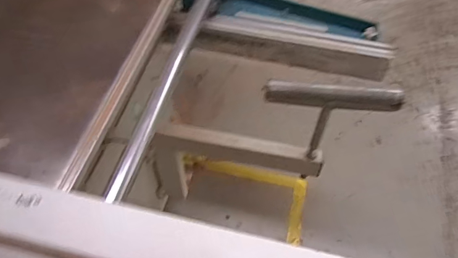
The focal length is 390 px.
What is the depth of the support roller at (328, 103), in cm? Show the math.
Edge pixels: (263, 89), (404, 100)
Actual size ~ 32.2 cm
Apparent size = sqrt((404 - 263)**2 + (100 - 89)**2) = 141 px
Depth = focal length * actual size / apparent size = 390 * 32.2 / 141 = 89.1 cm
